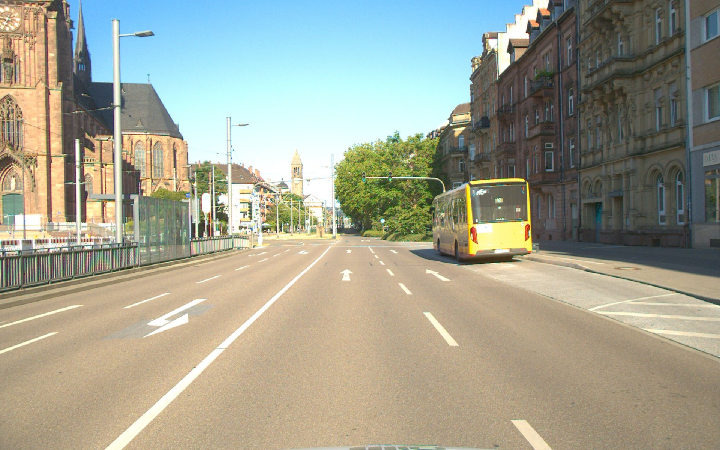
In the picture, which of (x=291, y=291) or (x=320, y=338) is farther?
(x=291, y=291)

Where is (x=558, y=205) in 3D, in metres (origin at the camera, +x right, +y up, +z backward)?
(14.64, 1.17, -46.07)

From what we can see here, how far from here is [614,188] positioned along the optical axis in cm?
3612

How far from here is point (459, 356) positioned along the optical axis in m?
7.25

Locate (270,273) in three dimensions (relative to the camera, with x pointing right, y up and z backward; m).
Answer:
(-3.38, -1.77, -21.53)

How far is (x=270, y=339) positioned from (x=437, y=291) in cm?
686

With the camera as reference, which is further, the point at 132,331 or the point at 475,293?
the point at 475,293

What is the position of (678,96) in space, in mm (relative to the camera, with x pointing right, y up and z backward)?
(15237, 5780, -29462)

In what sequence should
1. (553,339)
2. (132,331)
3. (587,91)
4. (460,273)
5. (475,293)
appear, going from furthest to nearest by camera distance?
1. (587,91)
2. (460,273)
3. (475,293)
4. (132,331)
5. (553,339)

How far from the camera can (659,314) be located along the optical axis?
32.9 feet

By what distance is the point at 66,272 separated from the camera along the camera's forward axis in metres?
17.6

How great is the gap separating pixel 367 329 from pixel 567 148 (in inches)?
1540

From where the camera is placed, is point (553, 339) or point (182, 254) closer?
point (553, 339)

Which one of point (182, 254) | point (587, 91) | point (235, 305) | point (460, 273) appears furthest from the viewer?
point (587, 91)

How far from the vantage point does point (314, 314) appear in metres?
10.7

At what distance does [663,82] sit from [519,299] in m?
23.3

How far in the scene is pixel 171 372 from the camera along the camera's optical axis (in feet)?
21.3

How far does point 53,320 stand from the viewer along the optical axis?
37.2ft

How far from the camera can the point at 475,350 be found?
7622 mm

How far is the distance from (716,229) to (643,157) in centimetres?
733

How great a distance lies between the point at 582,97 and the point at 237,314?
36.5m

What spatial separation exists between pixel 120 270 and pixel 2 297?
760cm

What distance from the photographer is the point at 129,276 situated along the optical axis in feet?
69.9
